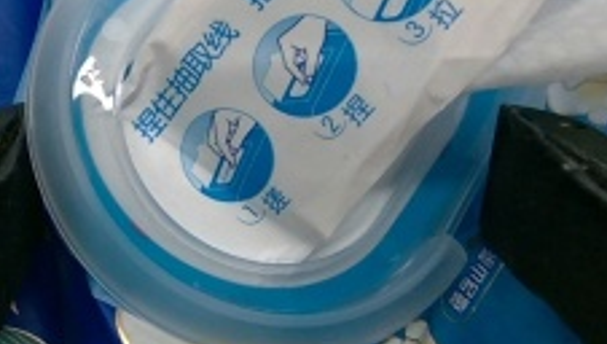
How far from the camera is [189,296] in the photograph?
0.271ft

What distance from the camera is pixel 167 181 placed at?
0.272 feet

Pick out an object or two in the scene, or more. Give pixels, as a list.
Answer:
- clear round lid (95,141)

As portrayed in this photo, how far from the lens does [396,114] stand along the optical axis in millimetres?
88

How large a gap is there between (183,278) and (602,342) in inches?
2.08

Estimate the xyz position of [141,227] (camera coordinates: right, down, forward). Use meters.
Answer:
(-0.023, 0.008, 0.082)

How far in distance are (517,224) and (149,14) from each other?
0.202ft

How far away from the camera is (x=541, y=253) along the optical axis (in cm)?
8.6

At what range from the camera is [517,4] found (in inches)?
3.60

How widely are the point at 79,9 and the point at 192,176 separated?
3.1cm

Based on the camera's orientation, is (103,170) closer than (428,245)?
Yes

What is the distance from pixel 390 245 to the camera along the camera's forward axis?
0.309 feet

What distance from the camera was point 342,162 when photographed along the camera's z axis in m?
0.087

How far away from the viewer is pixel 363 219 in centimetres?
9.2

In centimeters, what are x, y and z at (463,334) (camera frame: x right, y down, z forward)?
(2.5, 2.6, 10.1)

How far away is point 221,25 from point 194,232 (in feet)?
0.100
